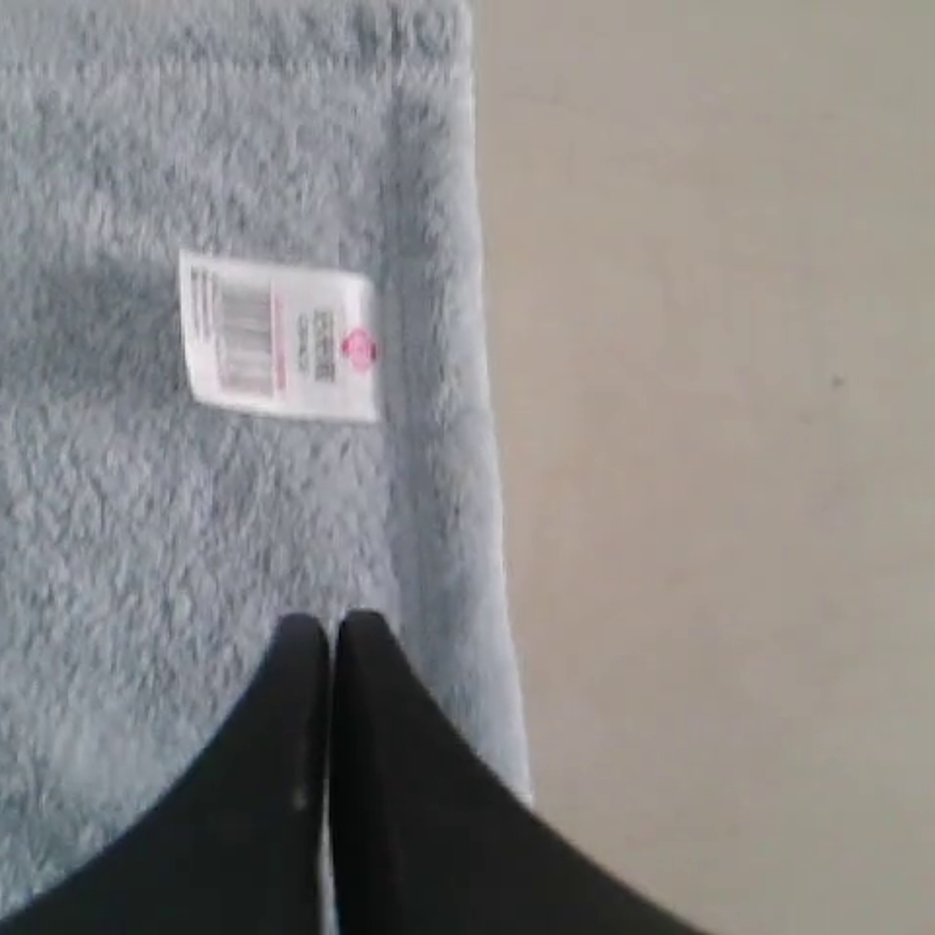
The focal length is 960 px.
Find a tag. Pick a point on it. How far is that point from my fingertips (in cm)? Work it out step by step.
Where the fingertips would meet: at (338, 683), depth: about 12.0 cm
Tag: at (277, 336), depth: about 20.8 cm
Ahead = object depth - fingertip depth = 20.8 - 12.0 = 8.8 cm
Right of the fingertips: about -1.4 cm
Down from the fingertips: about -5.2 cm
Total distance = sqrt(ahead^2 + right^2 + down^2) = sqrt(8.8^2 + (-1.4)^2 + (-5.2)^2) = 10.3 cm
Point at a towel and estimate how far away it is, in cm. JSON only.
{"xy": [14, 563], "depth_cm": 19.0}
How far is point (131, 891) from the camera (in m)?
0.063
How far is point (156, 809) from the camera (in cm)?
7.5
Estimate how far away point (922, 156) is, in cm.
23.6
